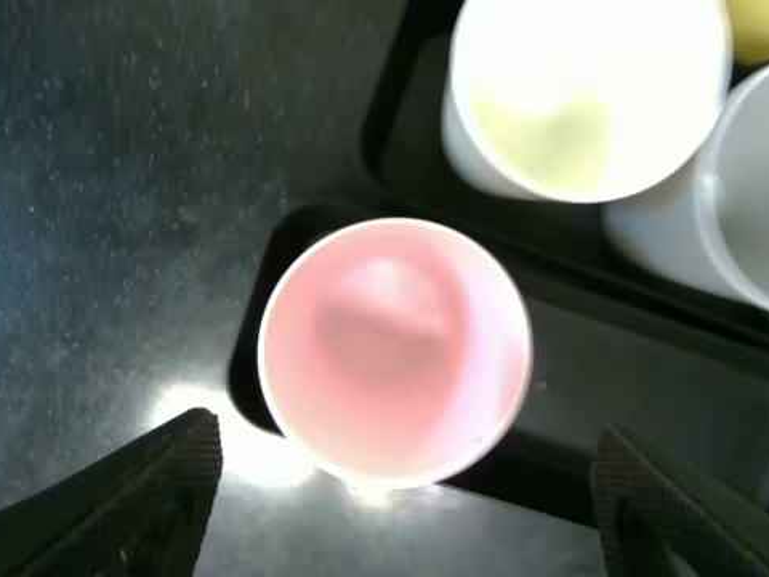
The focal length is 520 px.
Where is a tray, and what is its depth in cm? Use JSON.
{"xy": [640, 371], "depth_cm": 23.8}
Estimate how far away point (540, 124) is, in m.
0.154
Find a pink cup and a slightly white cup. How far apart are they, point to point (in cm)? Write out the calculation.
Pink cup: pixel (394, 345), depth ≈ 15.5 cm
Slightly white cup: pixel (768, 226), depth ≈ 16.1 cm
Gap in the image plane ≈ 12.2 cm
Depth gap = 16.1 - 15.5 = 0.6 cm
Straight-line distance = √(gap in the image plane² + depth gap²) = √(12.2² + 0.6²) = 12.2 cm
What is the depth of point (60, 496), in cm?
6.4
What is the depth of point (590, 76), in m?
0.151
